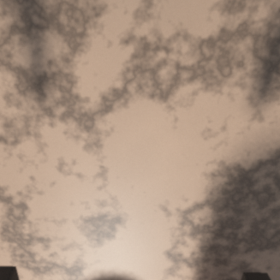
[request] From this vantage point, how far off is the surface at (101, 131)? No need to be exact.
[reply] 0.16 meters
[request] Camera-to-surface at (153, 269) range? No need to be exact.
[reply] 0.20 meters
[request] how far away is the surface at (137, 68) from the camera in this shot
No need to be exact.
[reply] 0.15 meters
[request] Estimate the camera's range to the surface at (153, 9). No need to be exact.
[reply] 0.14 meters
[request] Guess how far the surface at (246, 114) is from the lens. No need to be exact.
[reply] 0.15 meters
[request] Given 0.08 meters, is the surface at (179, 231) nearer the camera than that?
[reply] no
[request] Find the distance between the surface at (153, 269) and the surface at (101, 131). No need to be exact.
[reply] 0.10 meters
[request] I'm wondering how far the surface at (153, 9) is from the surface at (254, 237). No need to be exact.
[reply] 0.14 meters
